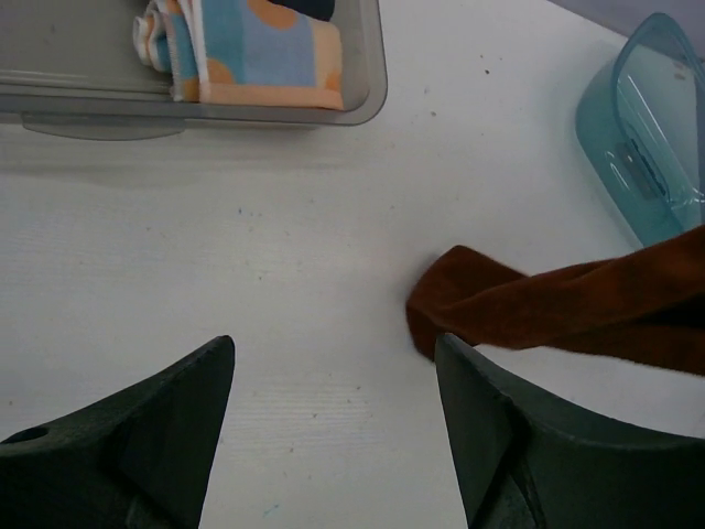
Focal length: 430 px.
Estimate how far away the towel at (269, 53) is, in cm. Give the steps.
True span ≈ 16.4 cm
Edge pixels: (136, 46), (342, 57)
Span in pixels = √((342 - 136)² + (57 - 46)²) = 206 px
Depth = focal length × true span / span in pixels = 430 × 16.4 / 206 = 34.2 cm
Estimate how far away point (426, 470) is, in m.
0.45
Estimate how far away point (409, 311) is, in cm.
45.0
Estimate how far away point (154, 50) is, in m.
0.33
